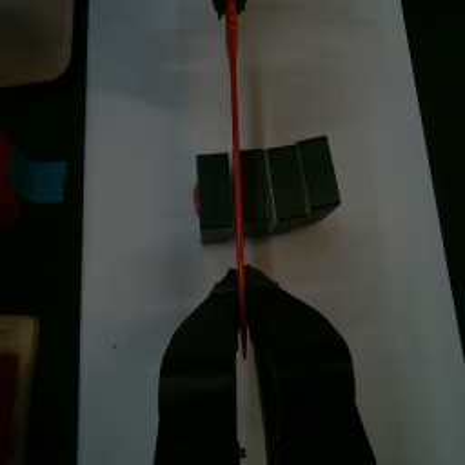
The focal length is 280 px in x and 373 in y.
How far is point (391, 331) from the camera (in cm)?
20.6
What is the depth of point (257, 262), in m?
0.210
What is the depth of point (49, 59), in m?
0.244
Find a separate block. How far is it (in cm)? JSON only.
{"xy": [322, 187], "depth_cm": 17.1}
